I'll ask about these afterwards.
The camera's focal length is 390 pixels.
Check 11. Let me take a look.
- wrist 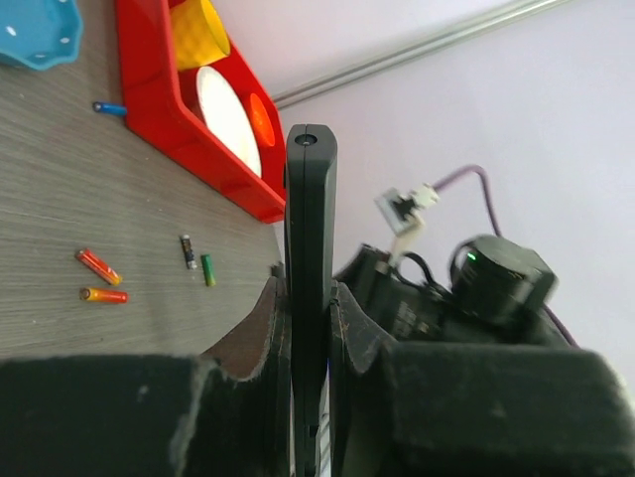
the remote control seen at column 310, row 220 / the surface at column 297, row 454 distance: 9cm
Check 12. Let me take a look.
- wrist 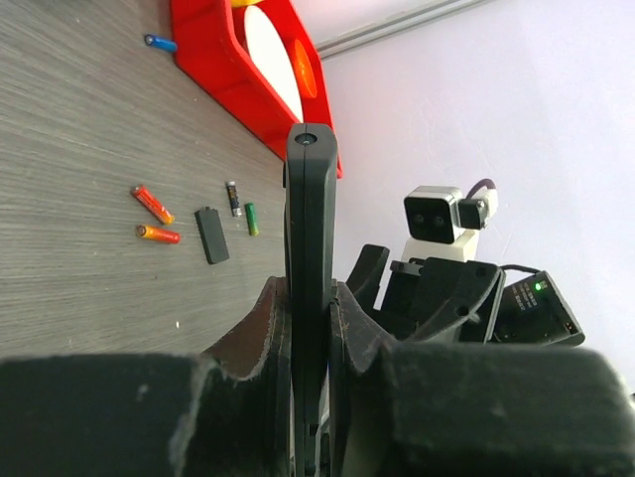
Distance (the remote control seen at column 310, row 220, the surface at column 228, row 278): 34cm
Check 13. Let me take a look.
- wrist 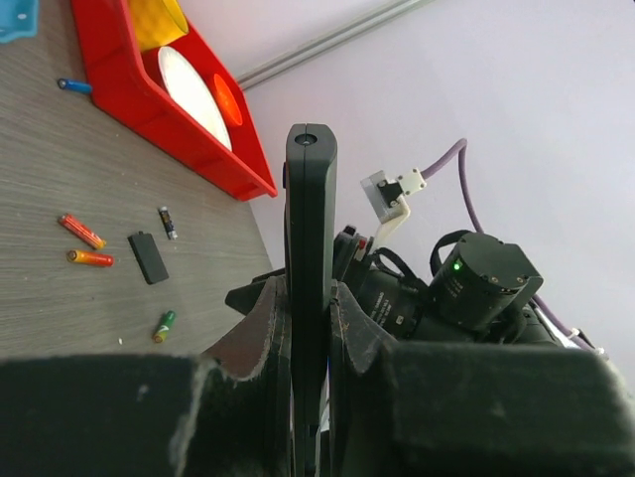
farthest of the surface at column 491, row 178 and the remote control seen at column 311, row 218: The surface at column 491, row 178
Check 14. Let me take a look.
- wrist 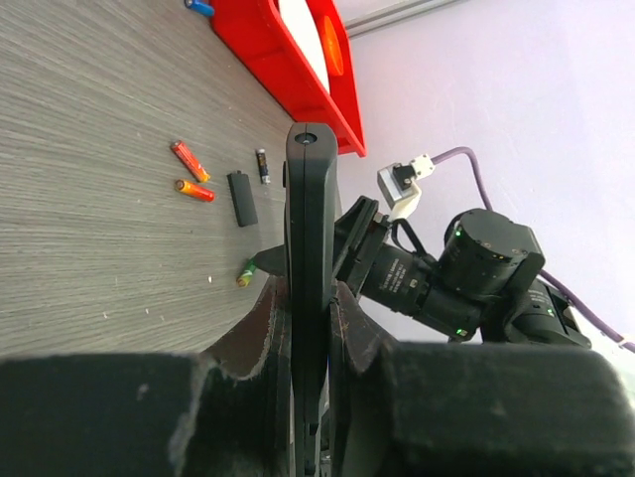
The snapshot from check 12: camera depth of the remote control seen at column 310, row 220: 10cm
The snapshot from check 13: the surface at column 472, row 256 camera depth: 28cm
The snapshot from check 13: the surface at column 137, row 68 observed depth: 41cm
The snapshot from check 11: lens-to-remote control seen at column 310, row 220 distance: 10cm
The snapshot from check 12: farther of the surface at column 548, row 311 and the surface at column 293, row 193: The surface at column 548, row 311
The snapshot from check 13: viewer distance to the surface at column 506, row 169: 82cm
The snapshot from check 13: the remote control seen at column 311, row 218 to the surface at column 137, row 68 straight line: 41cm
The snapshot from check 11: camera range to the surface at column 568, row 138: 79cm
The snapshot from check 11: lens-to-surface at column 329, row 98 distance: 92cm
